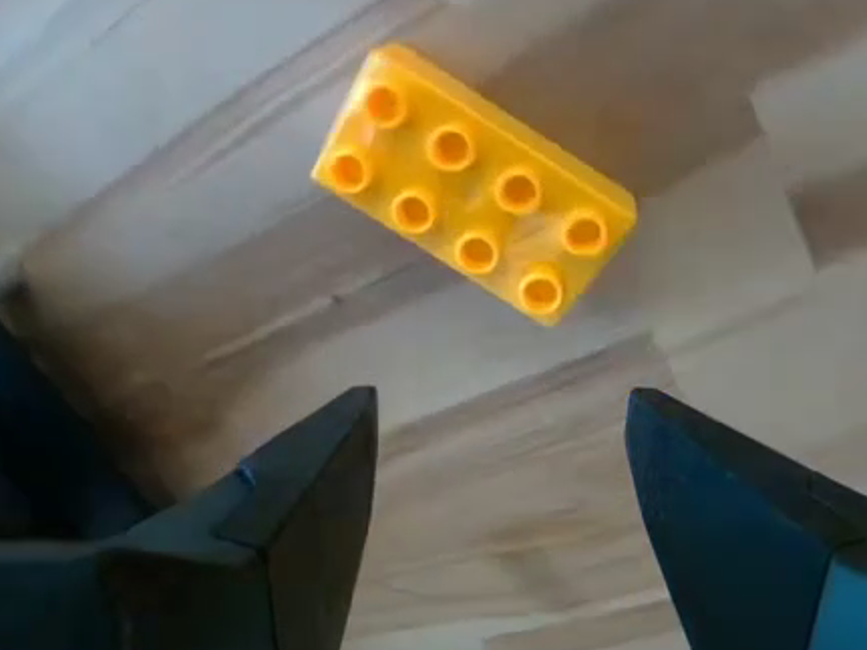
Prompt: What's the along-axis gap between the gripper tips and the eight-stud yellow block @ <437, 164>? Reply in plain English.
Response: Measured along the approach axis, the fingertips are short of the eight-stud yellow block @ <437, 164> by 3.8 cm.

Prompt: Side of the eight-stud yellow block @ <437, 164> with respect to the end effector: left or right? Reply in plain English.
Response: Compared with the jaws, the eight-stud yellow block @ <437, 164> is off to the left.

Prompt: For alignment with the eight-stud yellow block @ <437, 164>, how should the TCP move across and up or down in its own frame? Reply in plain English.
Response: To center the eight-stud yellow block @ <437, 164> on the tool axis, the gripper moves 1.3 cm left and 3.8 cm up.

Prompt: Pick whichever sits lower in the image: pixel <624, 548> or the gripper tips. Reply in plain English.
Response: Pixel <624, 548> is lower in the image.

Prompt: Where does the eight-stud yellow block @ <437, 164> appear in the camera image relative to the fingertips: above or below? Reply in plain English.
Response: In the camera image, the eight-stud yellow block @ <437, 164> is above the fingertips.

